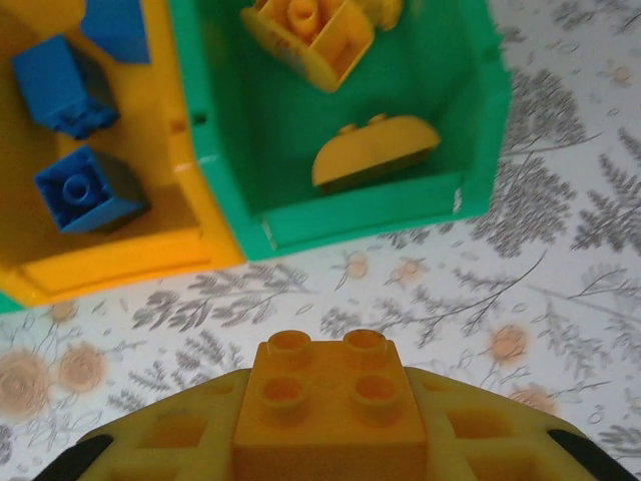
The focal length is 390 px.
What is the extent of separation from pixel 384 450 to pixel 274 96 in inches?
8.01

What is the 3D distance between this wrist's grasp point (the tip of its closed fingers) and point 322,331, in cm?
13.1

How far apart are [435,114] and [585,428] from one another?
18.8cm

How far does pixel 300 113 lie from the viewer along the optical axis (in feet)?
0.74

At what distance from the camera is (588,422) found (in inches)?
8.26

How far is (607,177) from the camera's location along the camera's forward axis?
214 millimetres

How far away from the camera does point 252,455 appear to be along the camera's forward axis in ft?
0.21

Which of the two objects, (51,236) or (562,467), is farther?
(51,236)

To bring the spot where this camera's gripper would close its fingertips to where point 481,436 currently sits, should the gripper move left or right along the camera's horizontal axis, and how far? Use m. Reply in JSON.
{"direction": "right", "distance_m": 0.028}

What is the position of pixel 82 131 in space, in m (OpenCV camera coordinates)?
(-0.140, -0.063, 0.224)

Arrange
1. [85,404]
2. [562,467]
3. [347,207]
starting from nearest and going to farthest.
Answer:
[562,467] → [347,207] → [85,404]

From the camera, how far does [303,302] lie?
0.738 feet

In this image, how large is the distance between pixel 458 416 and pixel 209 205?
0.425 ft

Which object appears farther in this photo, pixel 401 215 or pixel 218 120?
pixel 401 215

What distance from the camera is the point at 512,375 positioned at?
214mm

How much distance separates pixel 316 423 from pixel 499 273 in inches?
7.08

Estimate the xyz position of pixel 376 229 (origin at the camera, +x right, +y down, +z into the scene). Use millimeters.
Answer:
(25, -5, 190)

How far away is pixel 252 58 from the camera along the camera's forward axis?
0.745 feet

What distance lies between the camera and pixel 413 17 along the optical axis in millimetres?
207

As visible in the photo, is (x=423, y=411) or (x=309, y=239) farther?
(x=309, y=239)

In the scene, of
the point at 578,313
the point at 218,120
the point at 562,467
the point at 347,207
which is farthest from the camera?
the point at 578,313

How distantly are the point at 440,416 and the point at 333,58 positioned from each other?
0.602 feet

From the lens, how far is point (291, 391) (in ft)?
0.24

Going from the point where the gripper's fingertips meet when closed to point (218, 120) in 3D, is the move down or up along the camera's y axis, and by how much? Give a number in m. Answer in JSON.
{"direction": "up", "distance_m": 0.083}

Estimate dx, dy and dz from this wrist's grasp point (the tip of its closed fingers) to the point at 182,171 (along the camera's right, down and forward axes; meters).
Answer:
(-0.057, -0.062, 0.060)

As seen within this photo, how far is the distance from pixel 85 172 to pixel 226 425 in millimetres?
177

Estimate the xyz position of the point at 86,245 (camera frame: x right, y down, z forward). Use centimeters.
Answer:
(-13.3, 0.3, 21.8)
